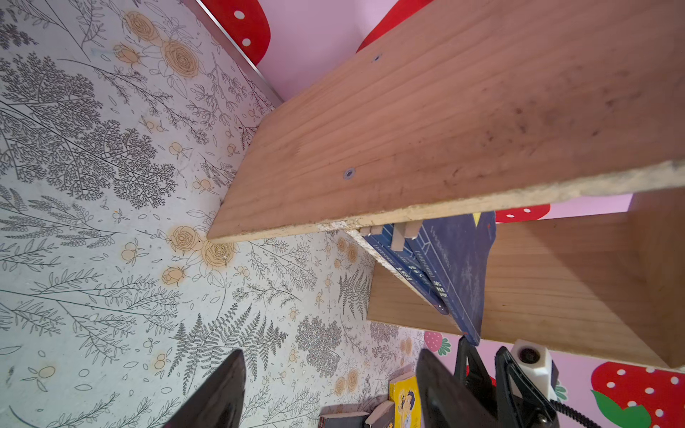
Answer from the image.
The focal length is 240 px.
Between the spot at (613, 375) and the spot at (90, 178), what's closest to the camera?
spot at (90, 178)
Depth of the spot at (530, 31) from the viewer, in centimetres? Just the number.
13.4
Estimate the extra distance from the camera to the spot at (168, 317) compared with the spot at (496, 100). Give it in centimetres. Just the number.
12.8
